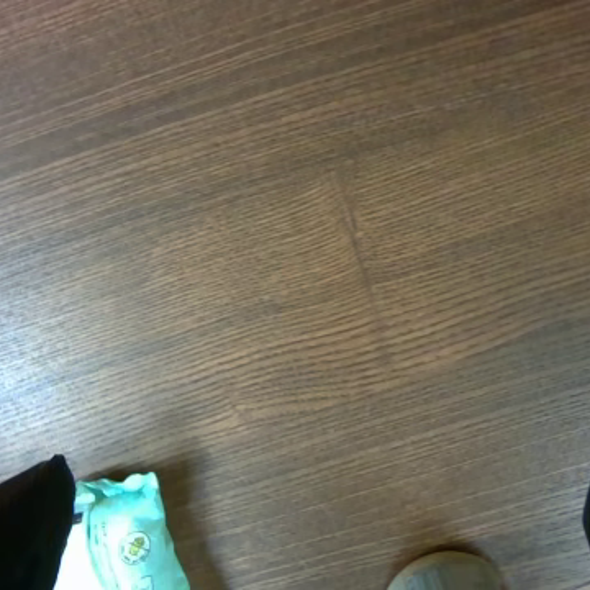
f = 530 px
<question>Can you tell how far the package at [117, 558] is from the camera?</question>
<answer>As far as I can tell, the package at [117, 558] is 0.214 m from the camera.</answer>
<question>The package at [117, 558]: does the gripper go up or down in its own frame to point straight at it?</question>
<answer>In the gripper's own frame, the vertical direction toward the package at [117, 558] is down.</answer>
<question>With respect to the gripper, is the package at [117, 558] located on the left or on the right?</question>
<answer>To bring the tool in line with the package at [117, 558], nudge it left.</answer>
